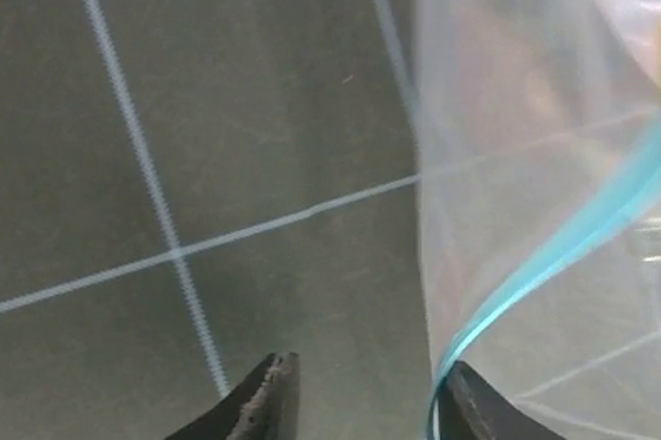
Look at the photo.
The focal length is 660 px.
- How much reach is still needed along the approach axis to get level with the bag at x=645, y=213?
- The bag: 15.2 cm.
- L/R offset to the bag from the tips?
- It's 13.4 cm to the right.
